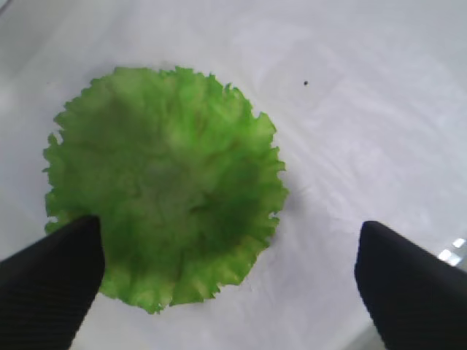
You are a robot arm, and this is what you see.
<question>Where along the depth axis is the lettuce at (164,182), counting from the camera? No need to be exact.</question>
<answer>~169 mm.</answer>
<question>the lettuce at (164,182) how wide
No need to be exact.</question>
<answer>~114 mm.</answer>
